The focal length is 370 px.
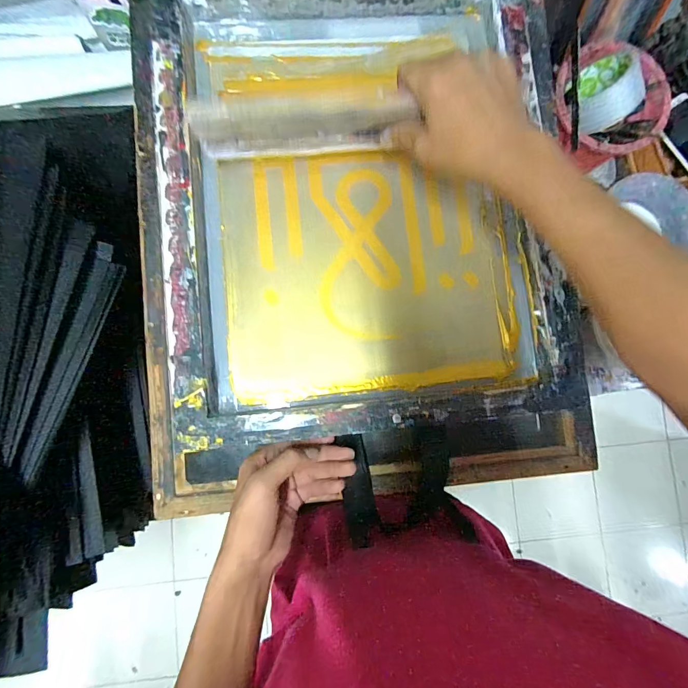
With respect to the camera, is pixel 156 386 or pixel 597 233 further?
pixel 156 386

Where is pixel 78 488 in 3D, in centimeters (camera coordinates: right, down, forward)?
(-28.3, 15.5, 39.9)

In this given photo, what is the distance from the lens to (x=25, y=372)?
334mm

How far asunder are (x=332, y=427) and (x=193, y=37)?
46.3 cm

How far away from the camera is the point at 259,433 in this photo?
35.5 centimetres

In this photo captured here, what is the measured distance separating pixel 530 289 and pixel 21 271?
49.7cm

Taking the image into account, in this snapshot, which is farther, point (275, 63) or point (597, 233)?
point (275, 63)

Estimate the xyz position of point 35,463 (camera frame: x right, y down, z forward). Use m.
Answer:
(-0.282, 0.110, 0.344)

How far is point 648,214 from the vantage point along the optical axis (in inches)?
22.95

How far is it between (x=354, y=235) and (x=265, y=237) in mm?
98

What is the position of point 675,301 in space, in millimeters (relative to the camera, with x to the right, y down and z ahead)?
(210, -26, 232)

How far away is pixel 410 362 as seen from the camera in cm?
40.3

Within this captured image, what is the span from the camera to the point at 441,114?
0.301 meters

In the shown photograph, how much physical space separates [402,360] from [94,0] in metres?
0.637

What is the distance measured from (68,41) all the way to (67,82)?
0.174ft

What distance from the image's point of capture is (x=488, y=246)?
420 mm

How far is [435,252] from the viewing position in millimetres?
419

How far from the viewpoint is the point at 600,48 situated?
0.502 metres

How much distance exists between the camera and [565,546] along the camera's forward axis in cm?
135.8

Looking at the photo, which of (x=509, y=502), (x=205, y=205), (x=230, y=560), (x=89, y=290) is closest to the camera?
(x=230, y=560)

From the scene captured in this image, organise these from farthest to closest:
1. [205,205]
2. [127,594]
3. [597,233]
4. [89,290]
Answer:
[127,594]
[205,205]
[89,290]
[597,233]

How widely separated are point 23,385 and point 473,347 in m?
0.434
